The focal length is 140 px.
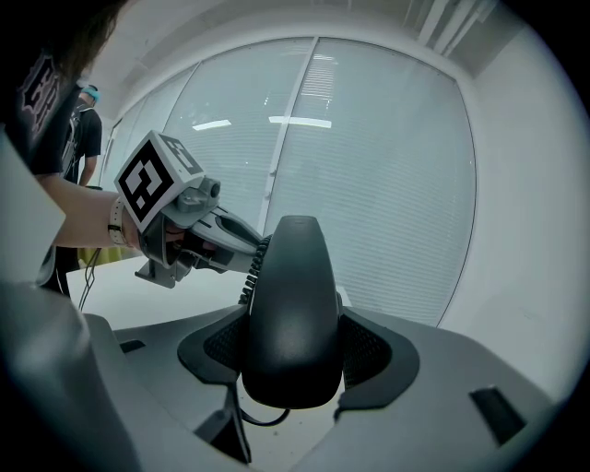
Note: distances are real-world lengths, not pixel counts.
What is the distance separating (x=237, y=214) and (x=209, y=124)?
1.969ft

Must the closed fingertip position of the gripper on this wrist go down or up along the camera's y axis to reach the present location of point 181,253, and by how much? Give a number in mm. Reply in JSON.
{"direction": "up", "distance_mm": 29}

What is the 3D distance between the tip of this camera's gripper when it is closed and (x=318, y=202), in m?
0.511

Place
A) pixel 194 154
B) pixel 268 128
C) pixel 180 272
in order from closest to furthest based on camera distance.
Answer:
pixel 180 272
pixel 268 128
pixel 194 154

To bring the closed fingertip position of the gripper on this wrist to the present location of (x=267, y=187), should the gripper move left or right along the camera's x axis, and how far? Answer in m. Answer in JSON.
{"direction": "left", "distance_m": 0.118}

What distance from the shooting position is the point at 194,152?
0.645 m

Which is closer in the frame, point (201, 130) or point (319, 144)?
point (319, 144)

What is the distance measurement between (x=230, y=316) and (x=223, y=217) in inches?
5.36

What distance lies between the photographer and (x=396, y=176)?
1.655 ft

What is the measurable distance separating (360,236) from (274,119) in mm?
685

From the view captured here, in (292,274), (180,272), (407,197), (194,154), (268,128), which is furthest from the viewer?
(194,154)

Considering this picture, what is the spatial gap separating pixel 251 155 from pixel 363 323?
0.725 meters

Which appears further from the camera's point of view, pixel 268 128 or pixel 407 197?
pixel 268 128

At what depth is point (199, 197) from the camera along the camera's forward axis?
143mm

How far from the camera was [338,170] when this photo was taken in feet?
1.778

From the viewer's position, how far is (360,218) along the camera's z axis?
0.552 m

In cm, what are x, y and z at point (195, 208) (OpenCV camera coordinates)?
(-11.5, -3.1, 13.8)

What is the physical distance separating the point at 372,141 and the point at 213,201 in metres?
0.673

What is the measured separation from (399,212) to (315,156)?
0.440m

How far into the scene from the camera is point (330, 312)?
0.280 ft

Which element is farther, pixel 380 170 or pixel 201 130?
pixel 201 130

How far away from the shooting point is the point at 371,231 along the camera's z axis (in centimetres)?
55.0

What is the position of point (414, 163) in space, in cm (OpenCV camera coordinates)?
(54.1, -32.8, 48.0)

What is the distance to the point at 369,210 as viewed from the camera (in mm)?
543

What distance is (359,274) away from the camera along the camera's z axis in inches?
22.58

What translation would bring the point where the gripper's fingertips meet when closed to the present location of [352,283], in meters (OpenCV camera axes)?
(0.261, 0.164, 0.475)

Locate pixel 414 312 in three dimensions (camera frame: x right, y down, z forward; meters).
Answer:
(0.610, 0.396, 0.533)
